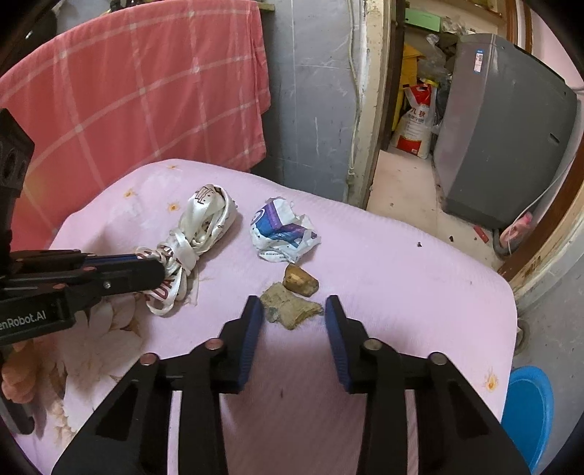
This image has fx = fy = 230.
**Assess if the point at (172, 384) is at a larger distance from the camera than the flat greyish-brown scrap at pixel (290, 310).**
Nope

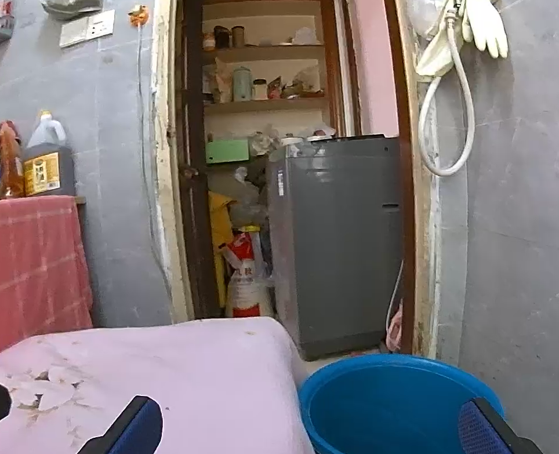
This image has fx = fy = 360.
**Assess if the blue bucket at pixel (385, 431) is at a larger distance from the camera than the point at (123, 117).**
Nope

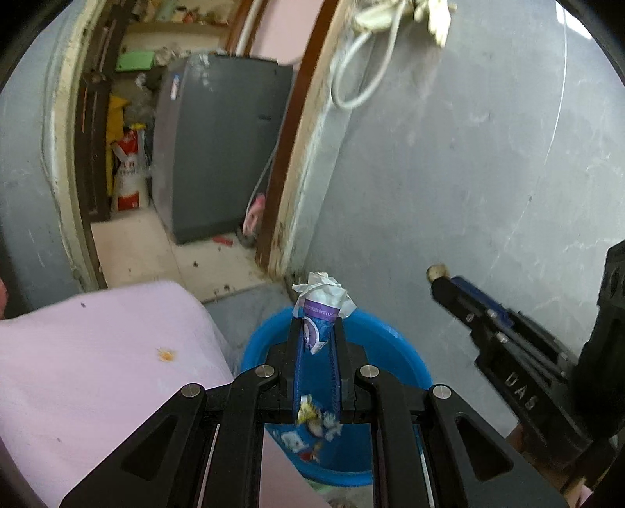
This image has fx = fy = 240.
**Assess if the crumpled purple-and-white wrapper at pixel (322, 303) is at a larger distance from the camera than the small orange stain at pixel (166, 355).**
Nope

